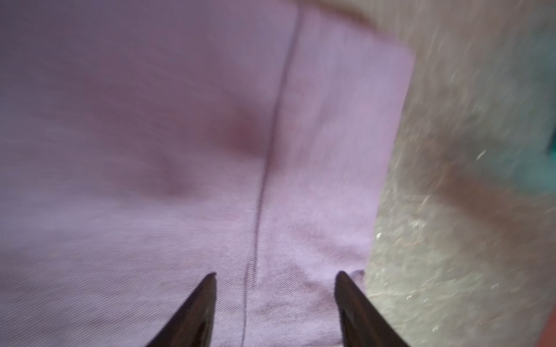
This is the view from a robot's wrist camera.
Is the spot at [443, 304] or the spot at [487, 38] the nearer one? the spot at [487, 38]
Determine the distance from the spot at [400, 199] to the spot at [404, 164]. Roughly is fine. 4 cm
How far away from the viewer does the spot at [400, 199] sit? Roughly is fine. 23 cm
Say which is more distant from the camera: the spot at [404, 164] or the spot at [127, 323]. the spot at [404, 164]
